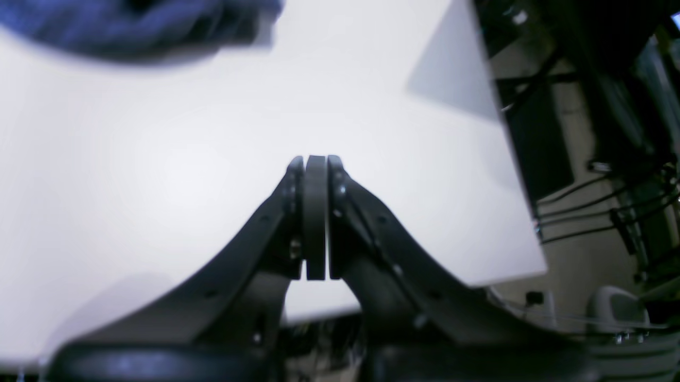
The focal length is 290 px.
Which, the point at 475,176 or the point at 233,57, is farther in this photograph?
the point at 475,176

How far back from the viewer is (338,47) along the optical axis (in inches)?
11.08

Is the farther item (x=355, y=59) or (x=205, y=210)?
(x=355, y=59)

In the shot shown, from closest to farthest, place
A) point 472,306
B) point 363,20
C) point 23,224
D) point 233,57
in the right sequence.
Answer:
point 472,306 → point 23,224 → point 233,57 → point 363,20

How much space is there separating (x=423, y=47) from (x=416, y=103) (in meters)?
0.089

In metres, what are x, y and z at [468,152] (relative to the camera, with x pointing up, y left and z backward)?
(0.045, -0.149, -0.340)

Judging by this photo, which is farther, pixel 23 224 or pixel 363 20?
pixel 363 20

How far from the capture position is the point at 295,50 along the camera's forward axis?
0.254 metres

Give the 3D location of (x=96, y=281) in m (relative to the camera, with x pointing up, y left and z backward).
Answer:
(-0.045, 0.123, -0.145)

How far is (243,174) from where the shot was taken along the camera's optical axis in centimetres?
19.9

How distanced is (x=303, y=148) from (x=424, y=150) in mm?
138

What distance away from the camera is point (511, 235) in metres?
0.335

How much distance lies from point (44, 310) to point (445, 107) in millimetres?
369

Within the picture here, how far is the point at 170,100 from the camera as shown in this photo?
189 mm

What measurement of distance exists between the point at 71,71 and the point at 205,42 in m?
0.085

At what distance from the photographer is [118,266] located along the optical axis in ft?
0.495

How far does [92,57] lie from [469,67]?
406 millimetres

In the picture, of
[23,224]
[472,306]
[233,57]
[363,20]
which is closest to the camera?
[472,306]

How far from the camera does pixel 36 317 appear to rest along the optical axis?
0.130 meters

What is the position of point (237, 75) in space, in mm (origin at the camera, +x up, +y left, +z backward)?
(88, 78, -219)

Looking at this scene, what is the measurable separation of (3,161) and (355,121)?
0.224 m

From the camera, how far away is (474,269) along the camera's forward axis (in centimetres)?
28.6

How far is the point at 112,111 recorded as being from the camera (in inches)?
6.71
